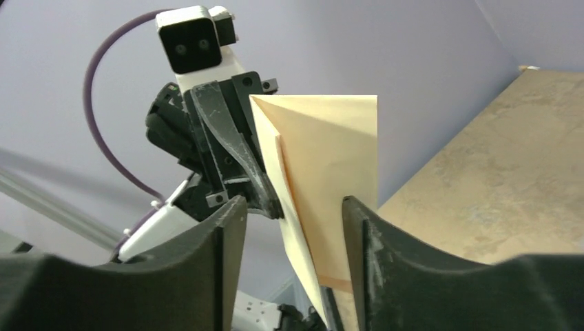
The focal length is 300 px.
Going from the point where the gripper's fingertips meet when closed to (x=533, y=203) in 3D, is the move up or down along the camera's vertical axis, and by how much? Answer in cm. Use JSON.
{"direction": "down", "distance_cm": 3.2}

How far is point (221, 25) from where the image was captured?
232 millimetres

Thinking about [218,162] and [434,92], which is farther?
[434,92]

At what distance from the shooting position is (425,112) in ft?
2.522

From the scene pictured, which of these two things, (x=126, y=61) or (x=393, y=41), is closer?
(x=126, y=61)

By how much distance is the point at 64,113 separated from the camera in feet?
2.216

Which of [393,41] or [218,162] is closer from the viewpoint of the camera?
[218,162]

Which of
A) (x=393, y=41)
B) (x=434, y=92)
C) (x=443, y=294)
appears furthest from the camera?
(x=434, y=92)

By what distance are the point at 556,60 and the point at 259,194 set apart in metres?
0.763

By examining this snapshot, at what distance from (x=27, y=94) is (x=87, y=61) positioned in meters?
0.156

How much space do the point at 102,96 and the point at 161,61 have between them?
16.0cm

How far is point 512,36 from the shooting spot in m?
0.676

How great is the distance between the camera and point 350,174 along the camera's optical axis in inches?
5.69

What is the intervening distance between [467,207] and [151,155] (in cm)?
72.2

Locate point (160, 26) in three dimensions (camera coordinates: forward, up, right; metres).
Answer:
(0.218, 0.105, -0.101)

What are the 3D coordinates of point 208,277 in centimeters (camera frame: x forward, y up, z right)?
(10.9, -3.9, -3.3)

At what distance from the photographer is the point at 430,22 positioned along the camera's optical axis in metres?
0.686

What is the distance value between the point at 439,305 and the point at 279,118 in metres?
0.101

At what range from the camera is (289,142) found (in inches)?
5.65

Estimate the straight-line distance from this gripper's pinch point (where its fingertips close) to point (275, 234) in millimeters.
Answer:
735

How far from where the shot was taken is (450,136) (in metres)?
0.800

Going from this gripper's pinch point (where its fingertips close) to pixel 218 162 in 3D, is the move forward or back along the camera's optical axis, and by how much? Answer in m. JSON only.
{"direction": "forward", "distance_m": 0.087}

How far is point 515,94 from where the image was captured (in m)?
0.683

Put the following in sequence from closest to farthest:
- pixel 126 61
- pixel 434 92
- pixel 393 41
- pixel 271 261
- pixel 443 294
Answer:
pixel 443 294
pixel 126 61
pixel 393 41
pixel 434 92
pixel 271 261

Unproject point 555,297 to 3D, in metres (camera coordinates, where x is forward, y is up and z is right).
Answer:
(0.042, -0.018, 0.037)

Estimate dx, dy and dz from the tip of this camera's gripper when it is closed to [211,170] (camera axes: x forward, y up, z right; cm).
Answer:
(10.5, 2.5, -7.1)

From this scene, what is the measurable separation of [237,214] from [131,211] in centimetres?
77.4
